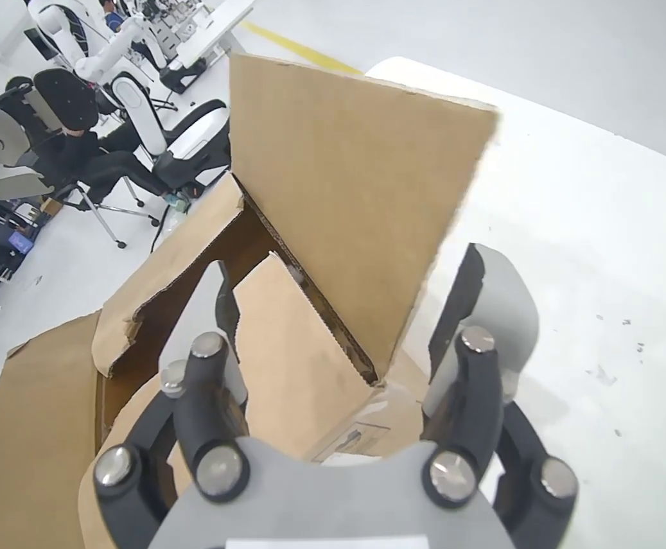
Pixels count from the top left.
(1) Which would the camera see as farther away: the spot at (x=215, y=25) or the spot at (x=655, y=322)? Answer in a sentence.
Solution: That would be the spot at (x=215, y=25).
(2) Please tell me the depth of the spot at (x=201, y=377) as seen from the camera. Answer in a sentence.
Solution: It's about 82 millimetres away.
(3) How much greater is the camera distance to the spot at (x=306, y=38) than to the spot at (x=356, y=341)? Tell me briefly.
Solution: Roughly 2337 millimetres farther from the camera.
